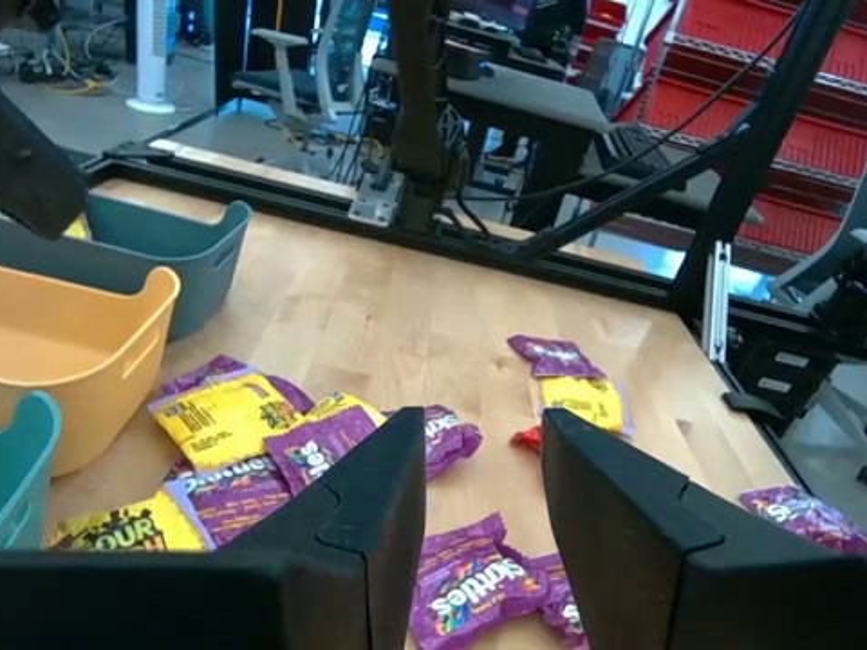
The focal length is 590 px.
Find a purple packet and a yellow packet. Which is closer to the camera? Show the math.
Purple packet: at (783, 504), depth ≈ 45.7 cm
Yellow packet: at (224, 416), depth ≈ 37.1 cm
Comparison: 37.1 < 45.7
Answer: yellow packet
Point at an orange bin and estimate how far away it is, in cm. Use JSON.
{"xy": [47, 334], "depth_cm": 40.5}
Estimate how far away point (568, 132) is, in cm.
108.9
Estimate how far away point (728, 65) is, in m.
2.544
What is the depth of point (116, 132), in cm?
319.7
